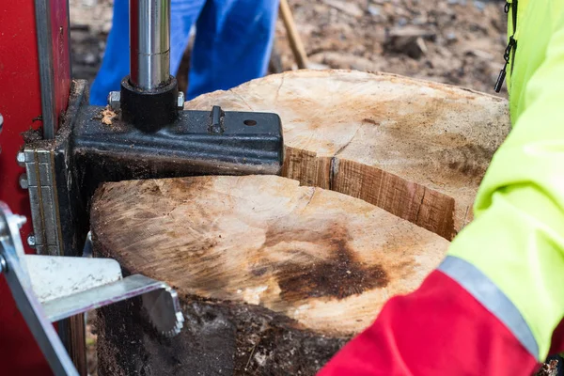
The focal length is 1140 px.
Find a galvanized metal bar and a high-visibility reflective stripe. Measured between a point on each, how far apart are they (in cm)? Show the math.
Galvanized metal bar: pixel (101, 296), depth ~ 174.5 cm
High-visibility reflective stripe: pixel (491, 299), depth ~ 148.6 cm
Difference in the image plane ~ 55.0 cm
Depth difference = 174.5 - 148.6 = 25.9 cm
Distance = sqrt(difference in the image plane**2 + depth difference**2) = sqrt(55.0**2 + 25.9**2) = 60.8 cm
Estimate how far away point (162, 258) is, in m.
1.955
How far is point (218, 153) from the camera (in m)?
2.155
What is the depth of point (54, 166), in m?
2.023
